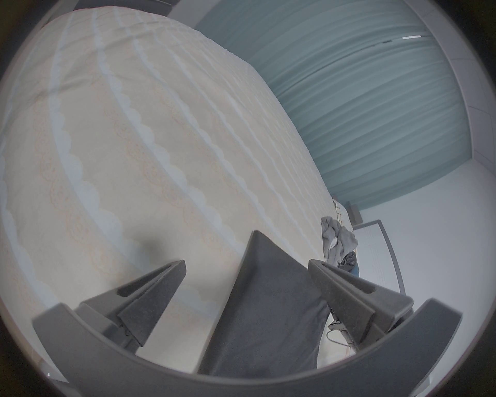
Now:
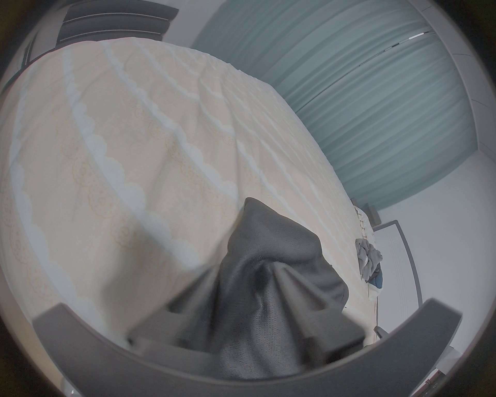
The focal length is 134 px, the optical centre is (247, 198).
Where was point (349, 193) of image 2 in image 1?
[330, 188]
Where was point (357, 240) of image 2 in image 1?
[324, 218]
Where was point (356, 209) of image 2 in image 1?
[334, 201]
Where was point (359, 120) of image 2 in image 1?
[345, 109]
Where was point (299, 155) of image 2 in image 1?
[234, 84]
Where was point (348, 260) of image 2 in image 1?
[296, 220]
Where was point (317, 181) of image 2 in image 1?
[254, 113]
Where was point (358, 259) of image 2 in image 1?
[323, 238]
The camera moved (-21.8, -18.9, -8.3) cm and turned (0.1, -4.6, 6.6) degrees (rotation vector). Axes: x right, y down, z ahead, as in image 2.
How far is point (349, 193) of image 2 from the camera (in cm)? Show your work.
Same point in image 1: (330, 188)
Lens distortion: too large to triangulate
Estimated depth: about 147.7 cm
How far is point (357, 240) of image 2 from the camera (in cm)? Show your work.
Same point in image 1: (324, 218)
Lens distortion: too large to triangulate
Estimated depth: about 59.1 cm
